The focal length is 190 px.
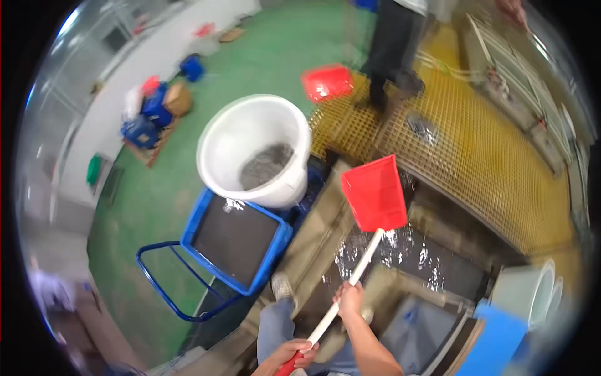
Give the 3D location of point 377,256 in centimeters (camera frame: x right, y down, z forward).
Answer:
(51.7, 50.9, 132.8)

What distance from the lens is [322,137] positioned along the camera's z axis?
1564mm

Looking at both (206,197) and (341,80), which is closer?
(341,80)

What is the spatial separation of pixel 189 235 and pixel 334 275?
3.702 feet

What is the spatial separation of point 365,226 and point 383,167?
0.28m

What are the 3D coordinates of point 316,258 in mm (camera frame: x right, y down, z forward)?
(44, 466, 1225)

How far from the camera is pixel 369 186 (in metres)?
0.78

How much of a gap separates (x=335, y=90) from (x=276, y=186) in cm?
75.8

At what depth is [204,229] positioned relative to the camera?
3.635 feet

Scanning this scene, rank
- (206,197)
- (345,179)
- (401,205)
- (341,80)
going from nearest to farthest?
(401,205), (345,179), (341,80), (206,197)

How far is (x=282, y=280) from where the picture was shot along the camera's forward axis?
1066mm

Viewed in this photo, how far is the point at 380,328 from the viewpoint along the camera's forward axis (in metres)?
0.99

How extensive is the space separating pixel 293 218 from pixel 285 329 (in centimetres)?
86.2

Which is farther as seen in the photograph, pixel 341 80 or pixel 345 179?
pixel 341 80

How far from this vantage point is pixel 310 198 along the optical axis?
4.628 feet

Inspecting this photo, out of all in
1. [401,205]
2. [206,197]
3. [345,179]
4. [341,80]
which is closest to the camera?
[401,205]

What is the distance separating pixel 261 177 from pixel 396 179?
83.8cm

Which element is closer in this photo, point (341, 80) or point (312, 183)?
point (341, 80)

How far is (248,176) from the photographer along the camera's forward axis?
118.9 cm

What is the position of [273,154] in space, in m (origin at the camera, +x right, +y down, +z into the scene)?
(-0.249, -0.240, 1.298)

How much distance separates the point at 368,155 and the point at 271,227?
92.0 centimetres

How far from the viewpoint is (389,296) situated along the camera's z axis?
111.2 cm

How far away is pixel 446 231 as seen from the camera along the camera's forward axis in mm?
1360
